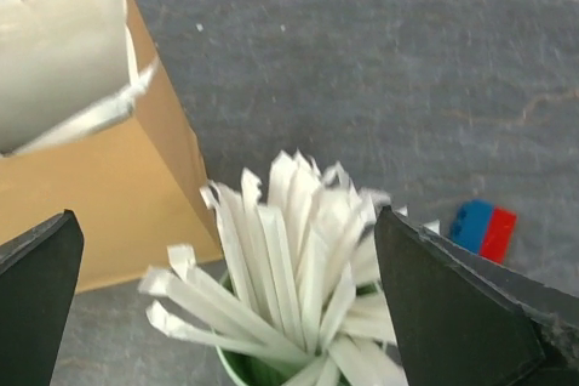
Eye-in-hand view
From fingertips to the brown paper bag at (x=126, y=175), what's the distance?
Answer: Roughly 16.2 centimeters
